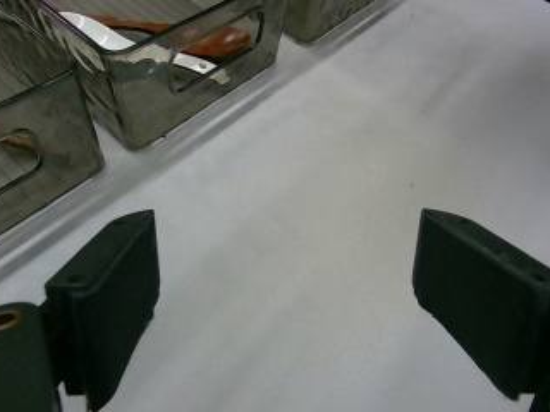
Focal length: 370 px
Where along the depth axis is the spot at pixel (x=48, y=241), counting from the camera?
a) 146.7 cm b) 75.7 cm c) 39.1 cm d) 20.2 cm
d)
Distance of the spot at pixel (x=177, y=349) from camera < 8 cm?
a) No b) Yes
a)
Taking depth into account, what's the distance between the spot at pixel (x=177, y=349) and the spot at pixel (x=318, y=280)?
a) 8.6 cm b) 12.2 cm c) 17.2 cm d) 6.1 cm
a)
